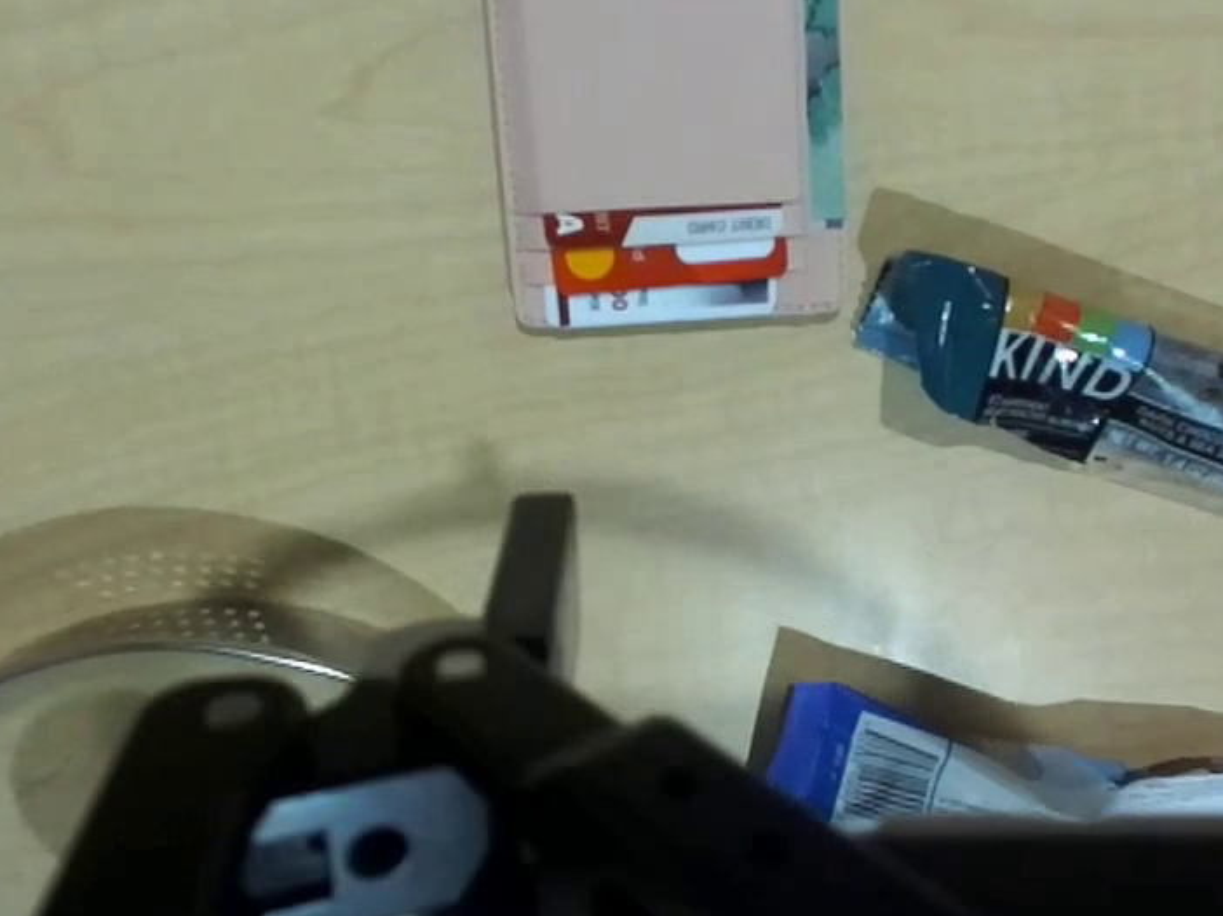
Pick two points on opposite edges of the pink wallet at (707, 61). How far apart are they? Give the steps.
Real size ≈ 7.7 cm
Opposite edges: (490, 67), (838, 58)
Apparent size = √((838 − 490)² + (67 − 58)²) = 348 px
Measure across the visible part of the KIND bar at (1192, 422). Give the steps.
Real size ≈ 3.5 cm
Opposite edges: (1174, 484), (1214, 351)
Apparent size = √((1214 − 1174)² + (484 − 351)²) = 139 px
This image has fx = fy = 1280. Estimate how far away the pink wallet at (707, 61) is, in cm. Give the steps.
Depth = focal length × real size / apparent size = 1280 × 7.7 / 348 = 28.3 cm
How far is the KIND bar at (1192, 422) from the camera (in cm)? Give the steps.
Depth = focal length × real size / apparent size = 1280 × 3.5 / 139 = 32.2 cm
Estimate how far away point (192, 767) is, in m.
0.099
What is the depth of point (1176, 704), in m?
0.345
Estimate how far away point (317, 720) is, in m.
0.113
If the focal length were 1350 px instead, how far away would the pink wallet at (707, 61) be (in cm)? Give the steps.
Depth = focal length × real size / apparent size = 1350 × 7.7 / 348 = 29.9 cm
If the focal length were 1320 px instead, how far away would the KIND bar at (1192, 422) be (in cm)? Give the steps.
Depth = focal length × real size / apparent size = 1320 × 3.5 / 139 = 33.2 cm
